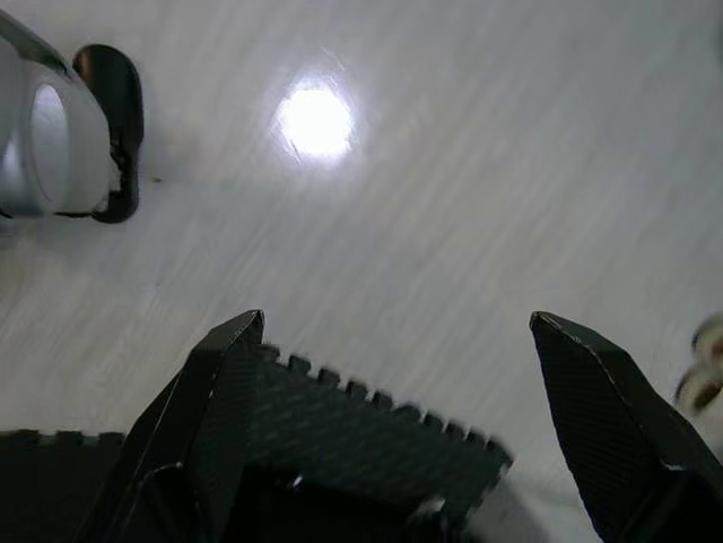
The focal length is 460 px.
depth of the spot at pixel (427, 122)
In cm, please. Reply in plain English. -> The spot at pixel (427, 122) sits 60.8 cm from the camera.
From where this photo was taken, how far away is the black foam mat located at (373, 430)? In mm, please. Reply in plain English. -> The black foam mat located at (373, 430) has a depth from the camera of 737 mm.
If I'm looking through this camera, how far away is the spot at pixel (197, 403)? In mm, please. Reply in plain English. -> Seen from the camera, the spot at pixel (197, 403) lies at a depth of 75 mm.
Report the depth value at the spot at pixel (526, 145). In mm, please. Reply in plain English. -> The distance from the camera to the spot at pixel (526, 145) is 659 mm.
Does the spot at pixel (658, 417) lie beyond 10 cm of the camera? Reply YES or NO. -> NO
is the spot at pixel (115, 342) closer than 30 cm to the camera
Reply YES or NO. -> NO
